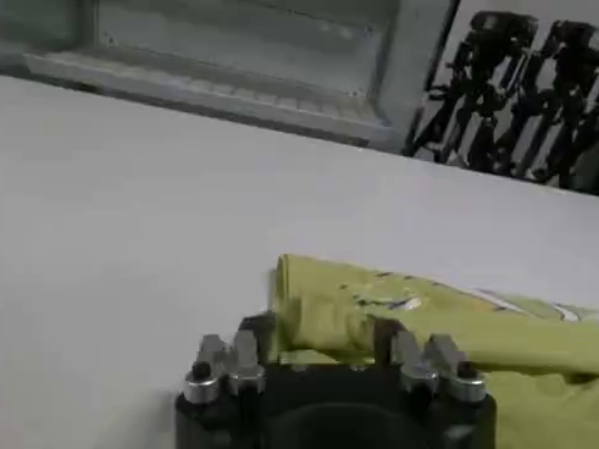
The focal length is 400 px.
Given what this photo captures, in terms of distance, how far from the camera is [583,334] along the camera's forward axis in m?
0.273

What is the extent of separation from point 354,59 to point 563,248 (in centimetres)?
103.6

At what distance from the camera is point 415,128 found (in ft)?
3.055

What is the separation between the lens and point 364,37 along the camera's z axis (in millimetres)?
1274

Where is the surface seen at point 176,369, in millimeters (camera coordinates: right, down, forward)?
(-61, 71, 197)

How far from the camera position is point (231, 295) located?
0.833 ft

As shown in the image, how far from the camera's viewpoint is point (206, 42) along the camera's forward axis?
4.166 ft

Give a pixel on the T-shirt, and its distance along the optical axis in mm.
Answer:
(541,342), 256 mm

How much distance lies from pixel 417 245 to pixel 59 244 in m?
0.288

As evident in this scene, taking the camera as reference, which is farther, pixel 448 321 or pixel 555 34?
pixel 555 34

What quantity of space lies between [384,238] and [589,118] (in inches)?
53.70

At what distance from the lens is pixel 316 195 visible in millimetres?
424

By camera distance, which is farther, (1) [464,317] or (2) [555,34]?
(2) [555,34]

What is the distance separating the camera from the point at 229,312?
0.788 feet

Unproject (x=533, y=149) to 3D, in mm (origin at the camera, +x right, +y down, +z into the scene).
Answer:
(717, -229, 1231)

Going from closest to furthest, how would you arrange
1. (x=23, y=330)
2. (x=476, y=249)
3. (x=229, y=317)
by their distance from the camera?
(x=23, y=330) < (x=229, y=317) < (x=476, y=249)

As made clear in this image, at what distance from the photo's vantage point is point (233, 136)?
0.532 m
